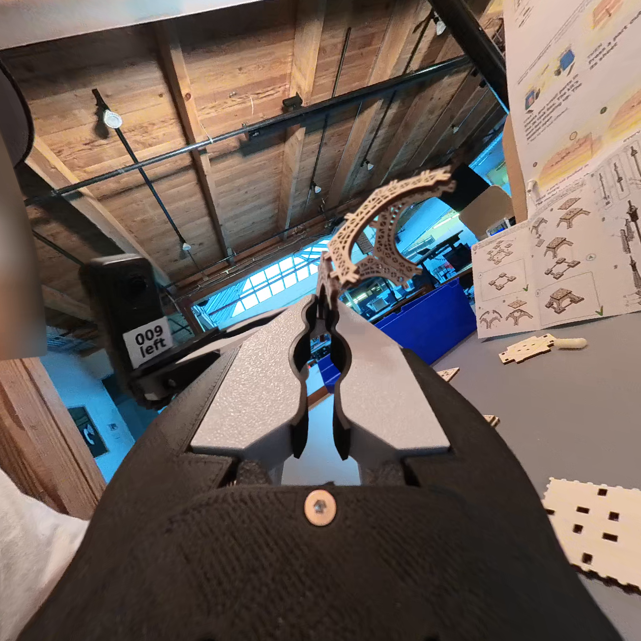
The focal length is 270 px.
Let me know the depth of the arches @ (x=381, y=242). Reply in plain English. I'd say 5.9 inches.
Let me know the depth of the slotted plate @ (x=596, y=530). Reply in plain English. It's 4.6 inches away.
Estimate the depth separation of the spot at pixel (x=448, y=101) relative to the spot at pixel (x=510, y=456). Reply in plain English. Something like 191.8 inches.
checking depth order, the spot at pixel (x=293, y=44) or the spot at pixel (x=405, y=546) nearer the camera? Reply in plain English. That's the spot at pixel (x=405, y=546).
